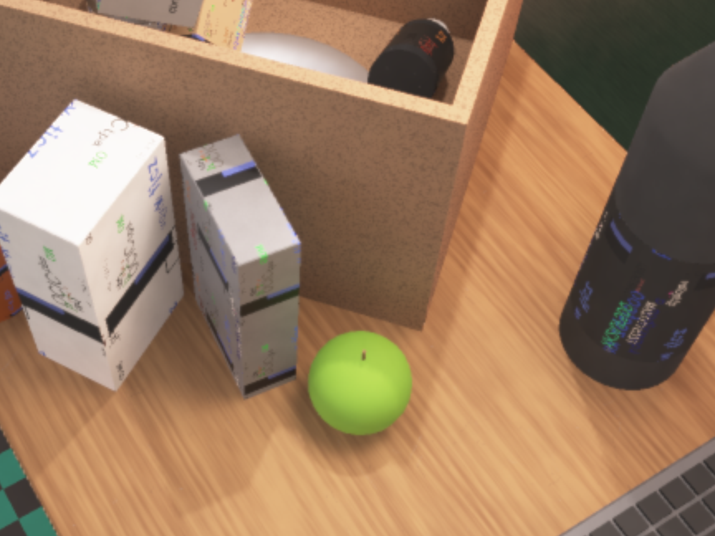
Is the bottle at (414,58) more distant from the camera than 50 centimetres?
yes
Is the point at (563,310) more distant from the camera than 200 centimetres?
no
Is the point at (2,108) more distant from the camera than 150 centimetres?
no
